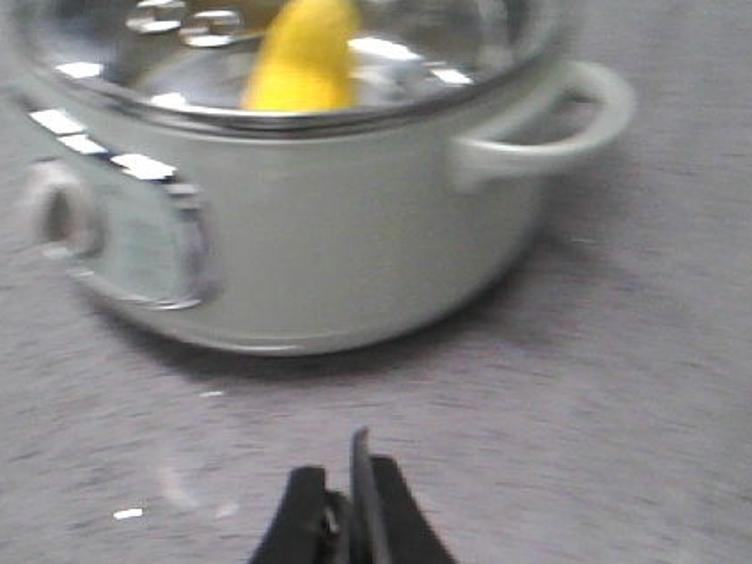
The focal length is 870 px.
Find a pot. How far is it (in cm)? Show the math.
Pixel: (242, 224)
Endpoints: (20, 120), (628, 120)
Apparent span = 628 − 20 = 608 px
Actual span ≈ 23.0 cm
Depth = focal length × actual span / apparent span = 870 × 23.0 / 608 = 32.9 cm
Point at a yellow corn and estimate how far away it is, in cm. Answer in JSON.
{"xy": [302, 73], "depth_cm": 39.1}
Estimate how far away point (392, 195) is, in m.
0.315
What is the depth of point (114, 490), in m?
0.353
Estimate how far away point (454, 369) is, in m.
0.395
